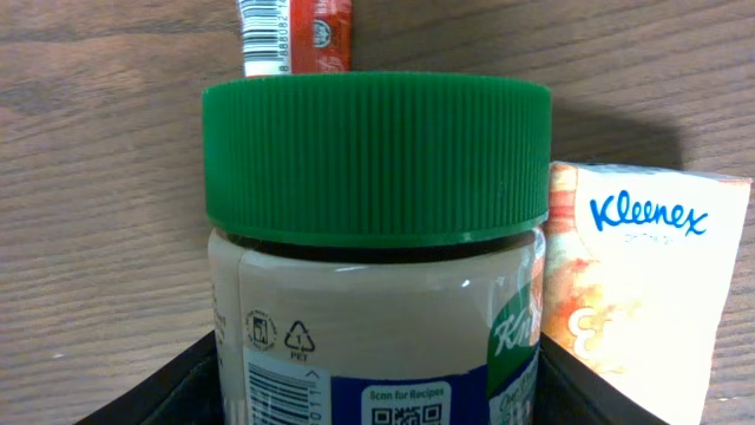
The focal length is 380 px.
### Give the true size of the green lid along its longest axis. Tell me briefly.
Estimated 61 mm.

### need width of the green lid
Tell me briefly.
24 mm, roughly.

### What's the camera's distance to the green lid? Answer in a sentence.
I'd say 54 mm.

